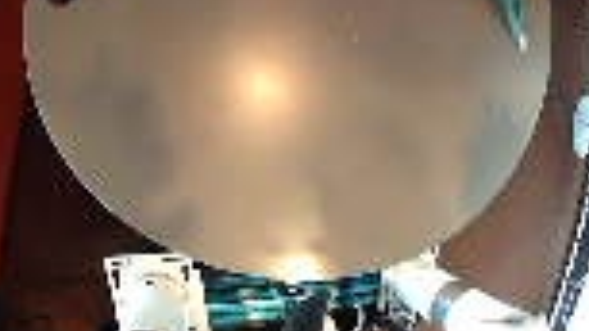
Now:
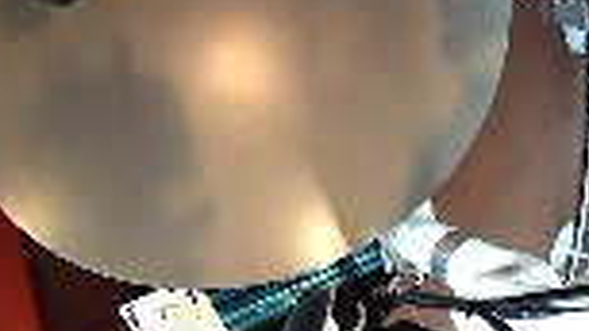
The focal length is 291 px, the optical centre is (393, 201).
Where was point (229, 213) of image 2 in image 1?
[264, 198]
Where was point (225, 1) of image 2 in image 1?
[328, 10]
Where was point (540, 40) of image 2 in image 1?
[557, 135]
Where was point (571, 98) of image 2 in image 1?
[566, 196]
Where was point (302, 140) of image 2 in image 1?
[352, 154]
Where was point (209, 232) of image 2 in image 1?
[239, 210]
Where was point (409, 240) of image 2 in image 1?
[412, 281]
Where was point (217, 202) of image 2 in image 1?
[258, 183]
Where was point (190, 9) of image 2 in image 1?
[297, 3]
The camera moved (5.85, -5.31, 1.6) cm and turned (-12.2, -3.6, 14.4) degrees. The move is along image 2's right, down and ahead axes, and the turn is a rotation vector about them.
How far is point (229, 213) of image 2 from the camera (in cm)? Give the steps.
In image 1: (264, 198)
Lens distortion: too large to triangulate
Estimated depth ~ 32.1 cm
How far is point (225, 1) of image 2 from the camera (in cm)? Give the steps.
In image 1: (328, 10)
Lens distortion: too large to triangulate
Estimated depth ~ 25.0 cm
